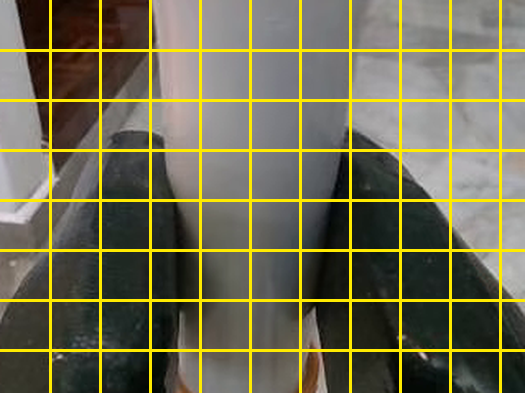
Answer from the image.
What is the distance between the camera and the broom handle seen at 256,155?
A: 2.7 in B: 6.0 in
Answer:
A: 2.7 in
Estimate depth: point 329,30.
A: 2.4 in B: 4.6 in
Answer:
A: 2.4 in
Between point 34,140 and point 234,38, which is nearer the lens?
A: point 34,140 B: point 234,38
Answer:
B: point 234,38
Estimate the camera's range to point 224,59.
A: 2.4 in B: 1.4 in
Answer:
A: 2.4 in
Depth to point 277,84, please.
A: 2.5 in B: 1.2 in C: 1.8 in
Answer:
A: 2.5 in
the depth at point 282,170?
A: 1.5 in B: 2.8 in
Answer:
B: 2.8 in
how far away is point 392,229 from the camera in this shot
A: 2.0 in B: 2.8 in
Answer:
B: 2.8 in
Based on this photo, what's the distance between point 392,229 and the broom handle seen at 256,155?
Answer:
0.6 in
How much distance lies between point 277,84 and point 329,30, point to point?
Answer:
0.3 in
